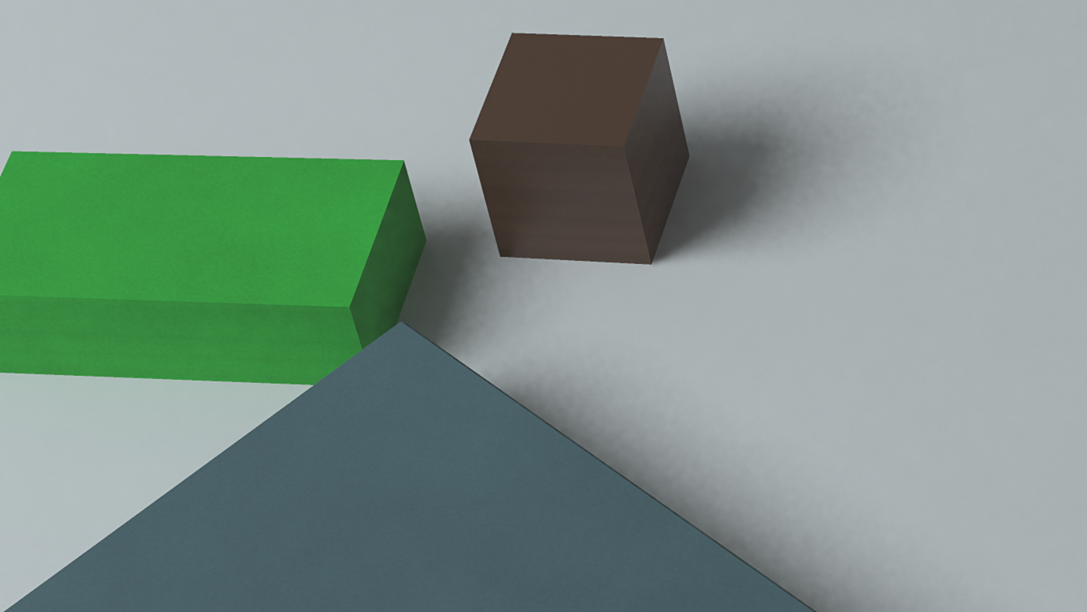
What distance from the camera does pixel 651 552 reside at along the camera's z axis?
81.1 cm

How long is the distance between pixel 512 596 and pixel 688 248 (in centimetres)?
11.9

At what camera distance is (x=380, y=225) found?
0.89 metres

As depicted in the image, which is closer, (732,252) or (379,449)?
(379,449)

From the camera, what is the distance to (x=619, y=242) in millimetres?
900

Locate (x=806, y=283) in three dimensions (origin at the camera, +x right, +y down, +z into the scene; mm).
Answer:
(53, -4, 889)

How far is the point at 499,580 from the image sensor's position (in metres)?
0.81

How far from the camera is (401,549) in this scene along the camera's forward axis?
0.82 m

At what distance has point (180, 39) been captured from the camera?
38.72 inches

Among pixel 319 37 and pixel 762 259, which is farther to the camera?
pixel 319 37

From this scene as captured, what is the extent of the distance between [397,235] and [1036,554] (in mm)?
156

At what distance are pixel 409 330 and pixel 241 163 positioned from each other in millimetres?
69

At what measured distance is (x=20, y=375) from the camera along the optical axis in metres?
0.91

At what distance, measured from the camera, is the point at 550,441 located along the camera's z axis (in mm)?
836

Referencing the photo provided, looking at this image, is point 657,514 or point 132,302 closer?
point 657,514

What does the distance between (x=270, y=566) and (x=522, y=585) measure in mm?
50

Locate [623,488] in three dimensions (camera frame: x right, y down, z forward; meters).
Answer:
(0.015, 0.034, 0.824)
